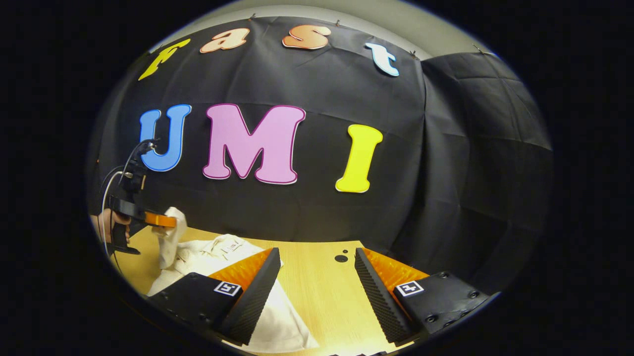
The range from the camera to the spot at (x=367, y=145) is 64.6 cm.
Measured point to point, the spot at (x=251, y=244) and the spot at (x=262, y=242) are 6.6 cm apart.
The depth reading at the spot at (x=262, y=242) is 65.3 cm.
